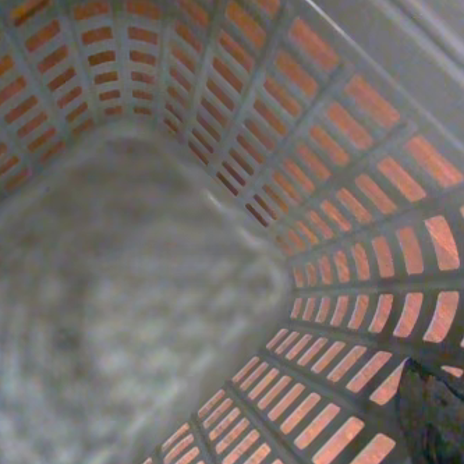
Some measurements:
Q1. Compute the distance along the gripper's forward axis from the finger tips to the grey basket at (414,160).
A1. 11.3 centimeters

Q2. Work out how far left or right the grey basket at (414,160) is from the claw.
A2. right 10.0 centimeters

